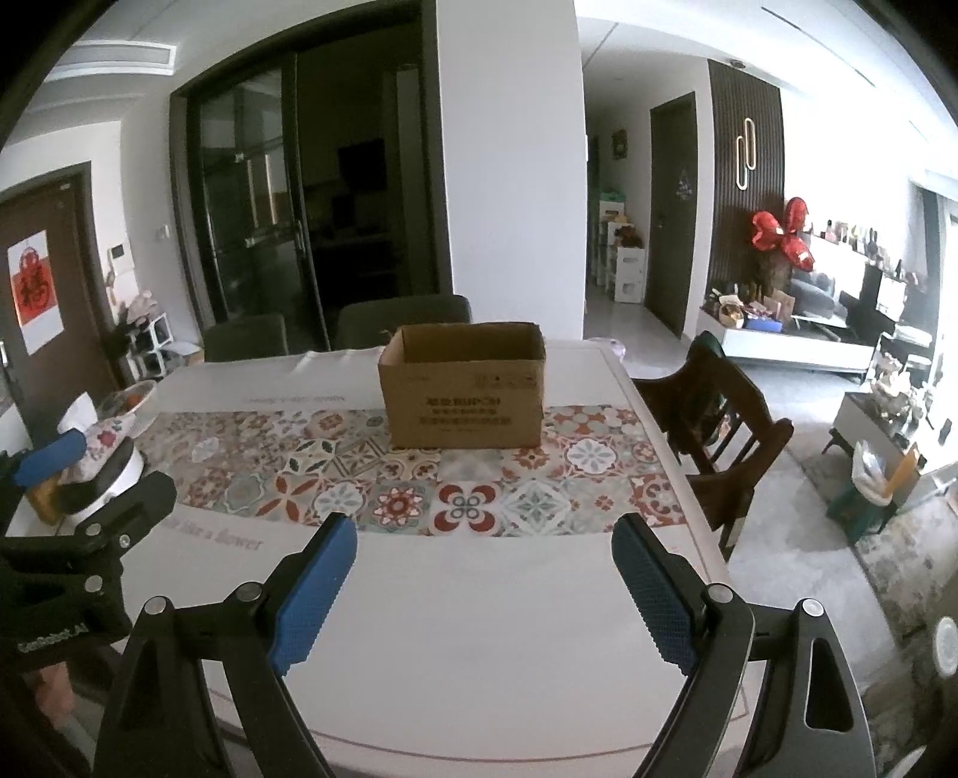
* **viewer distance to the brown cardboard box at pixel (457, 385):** 498 mm
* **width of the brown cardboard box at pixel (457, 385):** 224 mm
